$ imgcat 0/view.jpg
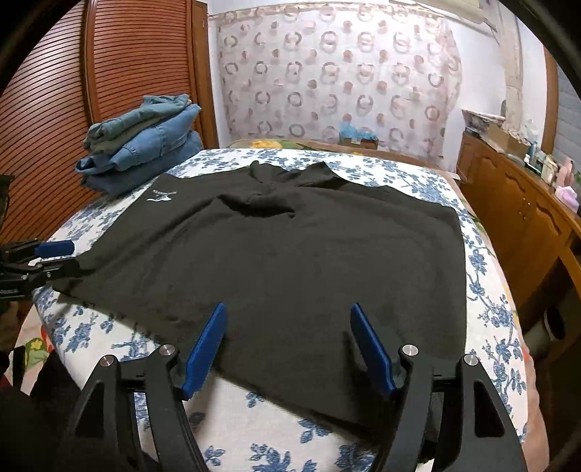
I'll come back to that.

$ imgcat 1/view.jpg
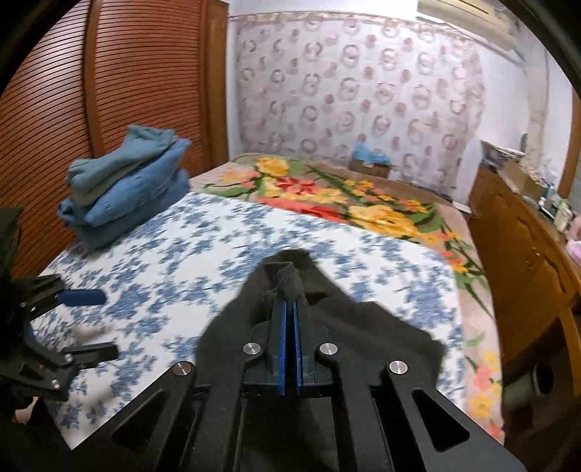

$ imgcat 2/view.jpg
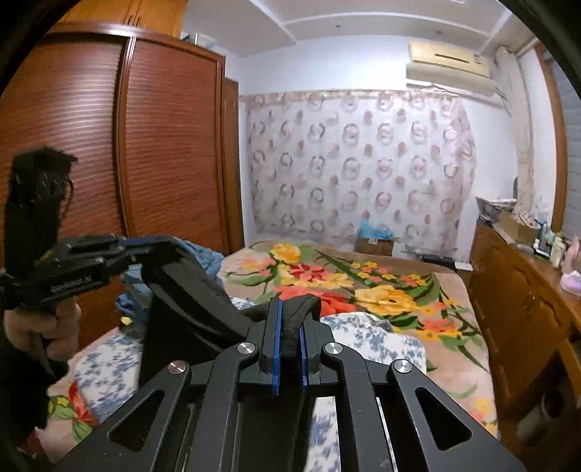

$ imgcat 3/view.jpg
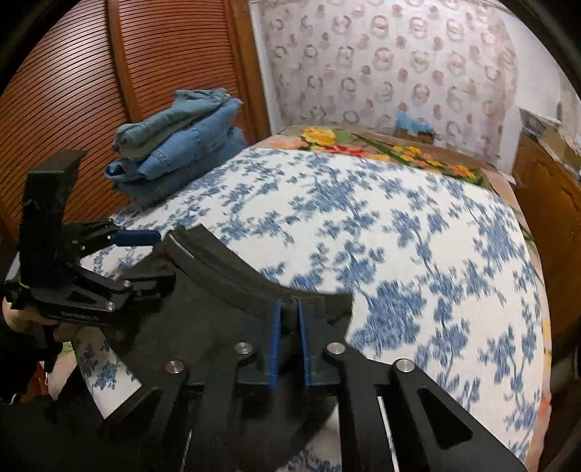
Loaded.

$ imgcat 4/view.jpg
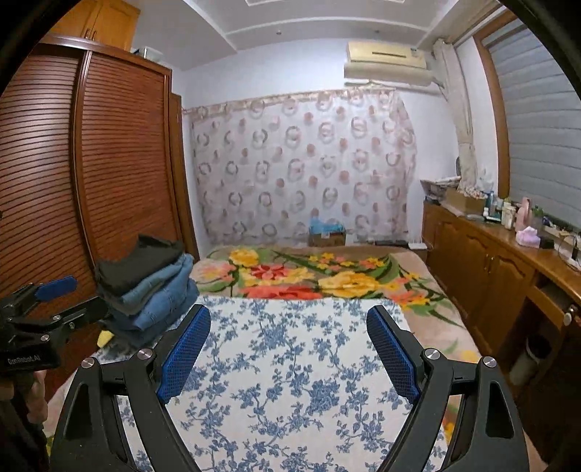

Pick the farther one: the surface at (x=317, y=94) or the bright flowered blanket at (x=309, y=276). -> The surface at (x=317, y=94)
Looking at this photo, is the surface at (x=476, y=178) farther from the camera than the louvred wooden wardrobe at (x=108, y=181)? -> Yes
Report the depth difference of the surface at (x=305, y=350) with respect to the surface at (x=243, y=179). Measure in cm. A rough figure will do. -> Approx. -179 cm
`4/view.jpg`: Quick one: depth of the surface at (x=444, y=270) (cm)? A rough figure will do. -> Approx. 156 cm
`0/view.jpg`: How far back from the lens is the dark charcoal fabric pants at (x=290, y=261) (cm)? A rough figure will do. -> Approx. 21 cm
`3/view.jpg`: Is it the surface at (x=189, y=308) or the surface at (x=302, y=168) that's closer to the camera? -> The surface at (x=189, y=308)
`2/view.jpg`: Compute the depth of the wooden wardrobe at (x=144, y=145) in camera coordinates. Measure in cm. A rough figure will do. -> Approx. 82 cm
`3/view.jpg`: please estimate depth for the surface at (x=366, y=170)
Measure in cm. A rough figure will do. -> Approx. 32 cm
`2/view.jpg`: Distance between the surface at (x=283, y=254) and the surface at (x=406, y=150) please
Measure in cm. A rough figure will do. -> Approx. 138 cm
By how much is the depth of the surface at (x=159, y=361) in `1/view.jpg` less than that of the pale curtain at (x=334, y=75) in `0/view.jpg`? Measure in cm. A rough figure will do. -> 148 cm
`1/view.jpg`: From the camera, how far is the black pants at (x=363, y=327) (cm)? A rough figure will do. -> Approx. 20 cm
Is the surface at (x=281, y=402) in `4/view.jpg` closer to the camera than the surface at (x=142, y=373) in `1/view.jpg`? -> No
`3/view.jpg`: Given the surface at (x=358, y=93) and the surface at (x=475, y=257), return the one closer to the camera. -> The surface at (x=475, y=257)
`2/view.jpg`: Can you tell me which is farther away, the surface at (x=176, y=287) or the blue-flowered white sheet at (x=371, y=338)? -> The blue-flowered white sheet at (x=371, y=338)
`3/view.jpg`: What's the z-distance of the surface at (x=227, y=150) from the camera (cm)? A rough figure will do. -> Approx. 41 cm
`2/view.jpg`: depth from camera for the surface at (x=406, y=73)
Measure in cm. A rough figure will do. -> Approx. 138 cm
